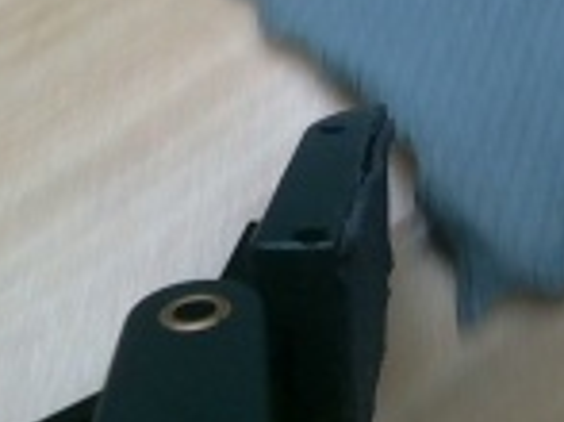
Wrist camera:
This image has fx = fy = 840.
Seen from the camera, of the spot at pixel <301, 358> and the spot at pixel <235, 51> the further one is the spot at pixel <235, 51>.
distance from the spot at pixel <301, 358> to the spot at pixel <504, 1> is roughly 7.5 cm
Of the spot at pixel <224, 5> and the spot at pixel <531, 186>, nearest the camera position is the spot at pixel <531, 186>.
